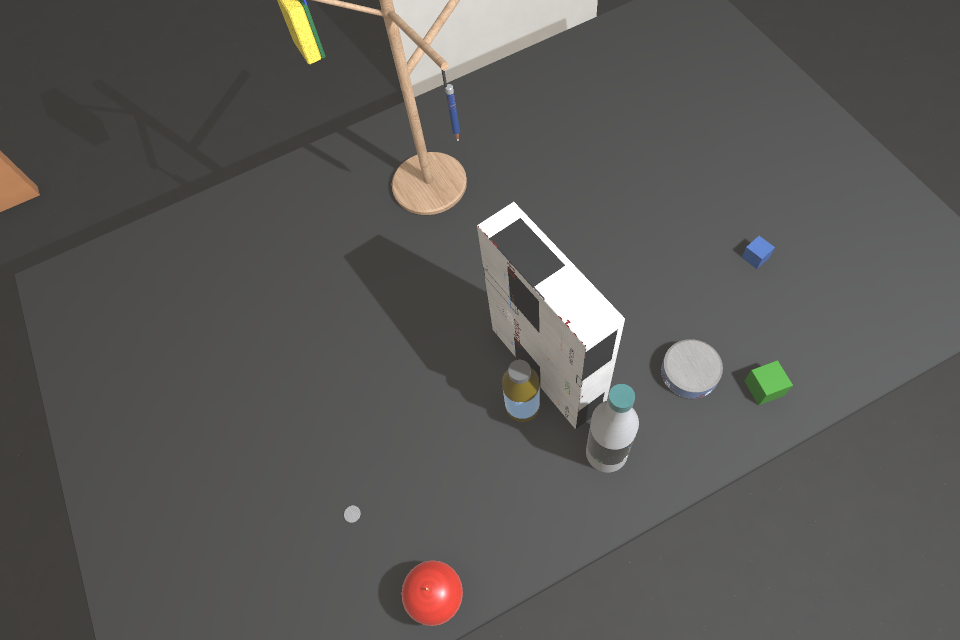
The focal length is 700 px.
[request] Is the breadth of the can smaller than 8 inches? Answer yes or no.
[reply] yes
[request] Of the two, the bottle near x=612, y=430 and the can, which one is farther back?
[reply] the can
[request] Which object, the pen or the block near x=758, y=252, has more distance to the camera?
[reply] the block
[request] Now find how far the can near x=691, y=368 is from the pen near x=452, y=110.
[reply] 19.8 inches
